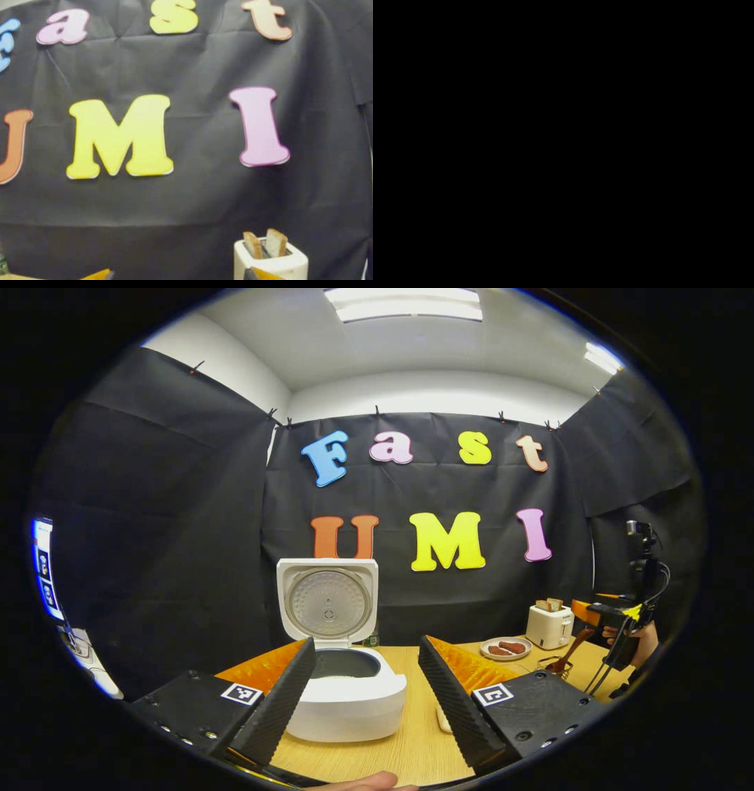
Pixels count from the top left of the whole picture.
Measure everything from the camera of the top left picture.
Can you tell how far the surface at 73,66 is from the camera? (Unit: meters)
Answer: 0.881 meters
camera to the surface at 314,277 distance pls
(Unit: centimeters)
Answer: 70.5 centimeters
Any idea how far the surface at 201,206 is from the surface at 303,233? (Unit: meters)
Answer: 0.377 meters
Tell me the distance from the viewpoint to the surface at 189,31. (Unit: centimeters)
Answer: 93.2 centimeters
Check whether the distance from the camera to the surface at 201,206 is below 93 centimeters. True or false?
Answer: true
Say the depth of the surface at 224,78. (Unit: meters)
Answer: 0.878 meters
